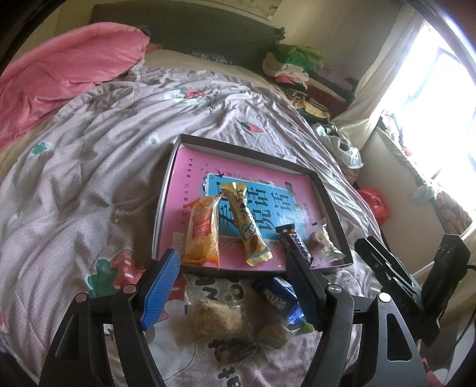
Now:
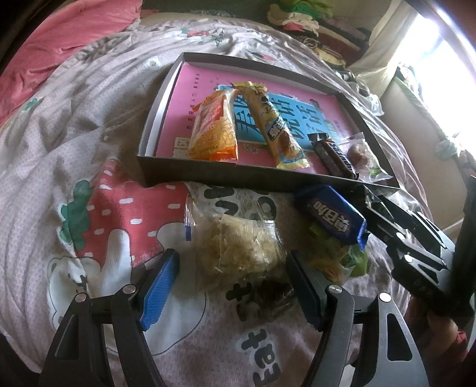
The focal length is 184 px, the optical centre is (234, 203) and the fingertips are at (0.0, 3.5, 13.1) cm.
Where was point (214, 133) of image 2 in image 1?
[204, 247]
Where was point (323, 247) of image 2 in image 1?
[275, 317]
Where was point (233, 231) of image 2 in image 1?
[213, 312]
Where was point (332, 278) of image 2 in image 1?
[280, 337]
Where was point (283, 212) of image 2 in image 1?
[248, 294]
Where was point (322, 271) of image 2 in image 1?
[272, 333]
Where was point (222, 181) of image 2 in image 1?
[208, 273]
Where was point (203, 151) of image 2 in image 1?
[196, 259]
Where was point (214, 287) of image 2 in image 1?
[200, 341]
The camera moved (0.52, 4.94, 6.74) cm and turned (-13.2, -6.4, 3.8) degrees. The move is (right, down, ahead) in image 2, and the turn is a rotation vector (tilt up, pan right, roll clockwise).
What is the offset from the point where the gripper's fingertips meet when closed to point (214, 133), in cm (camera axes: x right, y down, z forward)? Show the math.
Match in image 1: (204, 247)
Lens distortion: too large to triangulate
Depth ~ 11.6 cm
Right of the camera ~ -1.3 cm
Down from the camera ~ -4.7 cm
From the fingertips = (right, down, depth) - fingertips = (-1.3, -4.7, 11.6) - (0.0, 3.5, 13.1) = (-1.3, -8.2, -1.5) cm
Between the fingers? no
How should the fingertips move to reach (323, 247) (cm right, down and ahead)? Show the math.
Match in image 1: (275, 317)
Lens distortion: noticeable, but triangulation still works here
With the camera's turn undone = (275, 317) rotated by (13.2, 6.4, -3.8) degrees = (297, 264)
Disparity in x = 297 - 323 = -26 px
Pixels from centre = 297 - 234 = 63 px
Depth = (focal length * move right - pixels from centre * move ahead) / disparity = (184 * 0.52 - 63 * 6.74) / (-26) = (95.68 - 424.62) / (-26) = -328.94 / (-26) = 12.7 cm
Right of the camera ~ 6.9 cm
Down from the camera ~ 3.4 cm
From the fingertips = (right, down, depth) - fingertips = (6.9, 3.4, 12.7) - (0.0, 3.5, 13.1) = (6.9, -0.1, -0.4) cm
Between the fingers? no
